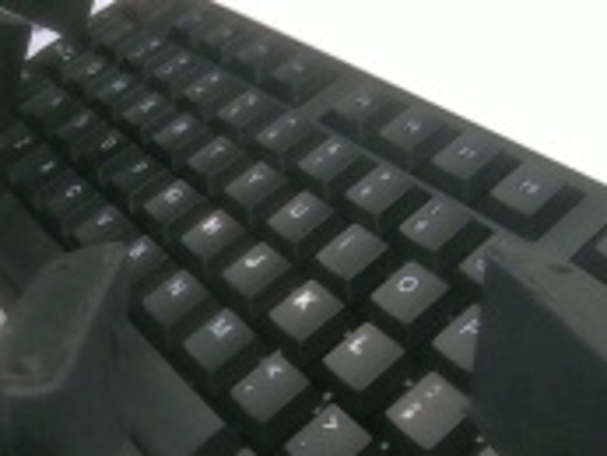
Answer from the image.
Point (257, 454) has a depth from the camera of 16 centimetres.
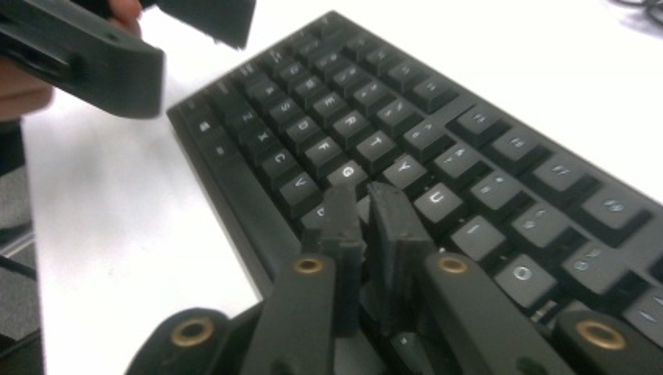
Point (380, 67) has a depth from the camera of 18 centimetres.
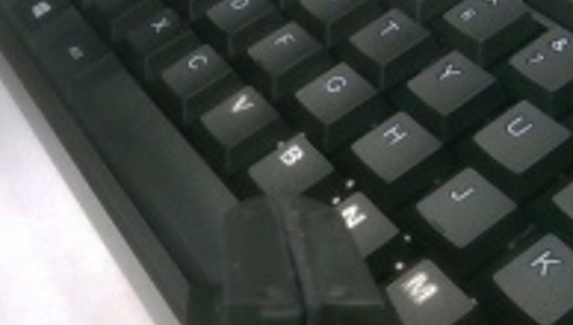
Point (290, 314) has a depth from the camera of 7 centimetres.
